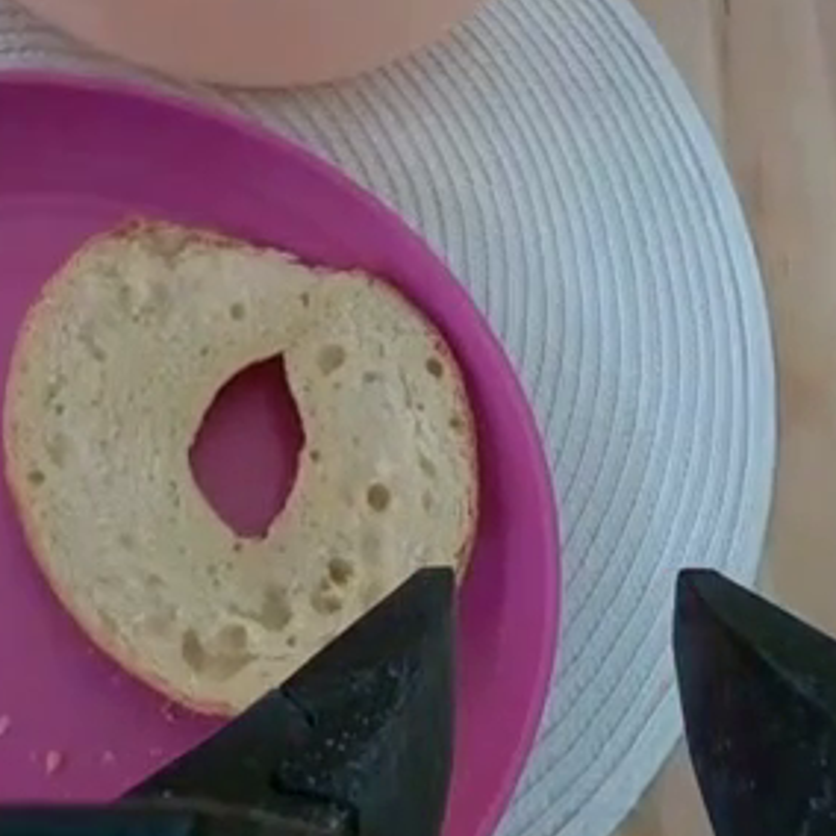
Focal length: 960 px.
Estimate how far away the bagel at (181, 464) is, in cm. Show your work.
Real size ≈ 9.4 cm
Opposite edges: (36, 561), (417, 310)
Size in pixels = √((417 - 36)² + (561 - 310)²) = 456 px
Distance = focal length · real size / size in pixels = 960 · 9.4 / 456 = 19.8 cm
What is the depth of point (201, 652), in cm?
17.0
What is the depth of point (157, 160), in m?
0.211
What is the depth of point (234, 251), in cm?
21.0
